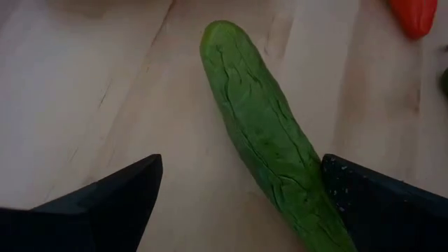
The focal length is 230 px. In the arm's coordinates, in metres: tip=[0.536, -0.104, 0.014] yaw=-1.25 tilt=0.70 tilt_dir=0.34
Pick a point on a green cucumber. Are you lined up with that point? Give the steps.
Green cucumber: pixel (259, 133)
Going straight down, the gripper lands at: (246, 167)
Error right in the picture ≈ 0.005 m
Error up in the picture ≈ 0.012 m
Picture right, in the arm's axes = (cos(yaw), sin(yaw)) = (cos(-1.25), sin(-1.25)) = (0.315, -0.949)
Picture up, in the arm's axes = (-sin(yaw), cos(yaw)) = (0.949, 0.315)
Move = error right × picture right + error up × picture up = 0.005 × (0.315, -0.949) + 0.012 × (0.949, 0.315) = (0.013, -0.001) m
Goal = tip + move = (0.536, -0.104) + (0.013, -0.001) = (0.549, -0.105) m
Distance to move = √(0.013² + (-0.001)²) = 0.013 m
Lined up (within 0.02 m)? 0.013 < 0.02, so yes
